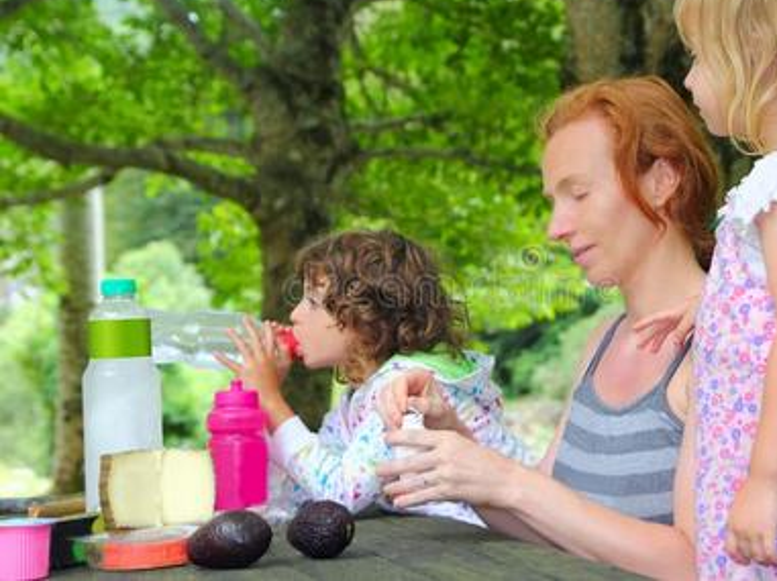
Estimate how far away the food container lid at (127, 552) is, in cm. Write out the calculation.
Edge pixels: (73, 554), (188, 544)
Actual size ≈ 12.7 cm
Apparent size = √((188 − 73)² + (554 − 544)²) = 115 px
Focal length ≈ 1360 px
Distance = focal length × actual size ÷ apparent size = 1360 × 12.7 ÷ 115 = 150.2 cm
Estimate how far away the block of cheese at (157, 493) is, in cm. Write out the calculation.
Edge pixels: (99, 488), (214, 488)
Actual size ≈ 13.8 cm
Apparent size = 214 − 99 = 115 px
Distance = focal length × actual size ÷ apparent size = 1360 × 13.8 ÷ 115 = 163.2 cm
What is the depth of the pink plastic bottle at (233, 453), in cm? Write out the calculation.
Edge pixels: (233, 380), (246, 509)
Actual size ≈ 17.6 cm
Apparent size = √((246 − 233)² + (509 − 380)²) = 130 px
Distance = focal length × actual size ÷ apparent size = 1360 × 17.6 ÷ 130 = 184.1 cm
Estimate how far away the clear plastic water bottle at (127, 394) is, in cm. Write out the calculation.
Edge pixels: (94, 308), (98, 511)
Actual size ≈ 26.6 cm
Apparent size = √((98 − 94)² + (511 − 308)²) = 203 px
Distance = focal length × actual size ÷ apparent size = 1360 × 26.6 ÷ 203 = 178.2 cm
